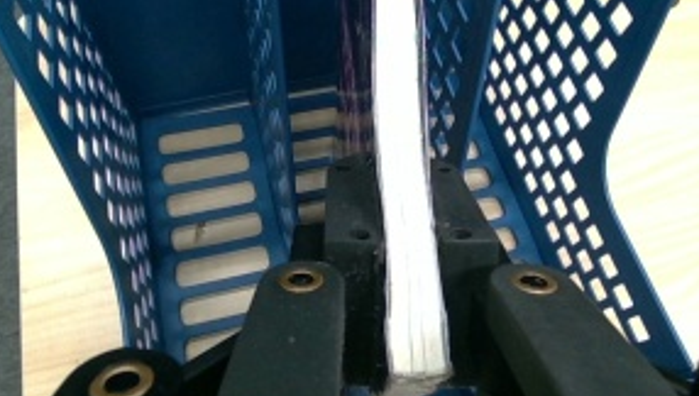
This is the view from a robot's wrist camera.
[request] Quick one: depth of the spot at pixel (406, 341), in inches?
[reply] About 3.0 in.
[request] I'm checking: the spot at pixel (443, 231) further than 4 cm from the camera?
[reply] Yes.
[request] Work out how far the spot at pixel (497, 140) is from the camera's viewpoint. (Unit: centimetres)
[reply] The camera is 38.3 cm from the spot at pixel (497, 140).
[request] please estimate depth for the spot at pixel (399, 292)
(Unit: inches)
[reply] It's roughly 3.1 in from the lens.
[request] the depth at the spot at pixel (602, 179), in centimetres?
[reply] I'd estimate 28.4 cm.
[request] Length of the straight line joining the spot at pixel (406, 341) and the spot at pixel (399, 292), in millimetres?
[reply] Best guess: 7 mm.
